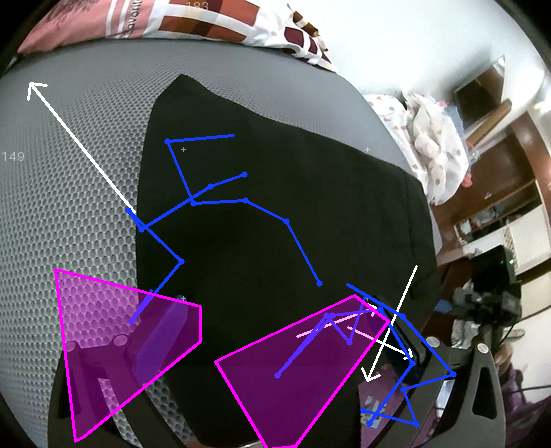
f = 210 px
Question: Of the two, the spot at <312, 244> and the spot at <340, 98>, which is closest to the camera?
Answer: the spot at <312, 244>

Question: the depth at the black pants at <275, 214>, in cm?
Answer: 15.5 centimetres

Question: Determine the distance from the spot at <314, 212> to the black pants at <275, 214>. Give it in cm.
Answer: 3.7 centimetres

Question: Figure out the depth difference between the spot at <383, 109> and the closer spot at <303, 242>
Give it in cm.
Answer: 55.8 centimetres

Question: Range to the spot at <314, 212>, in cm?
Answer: 17.4 centimetres

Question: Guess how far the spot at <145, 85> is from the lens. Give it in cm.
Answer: 15.7 centimetres

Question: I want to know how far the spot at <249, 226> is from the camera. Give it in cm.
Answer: 14.2 centimetres

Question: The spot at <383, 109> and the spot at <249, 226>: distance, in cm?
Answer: 92.1 centimetres

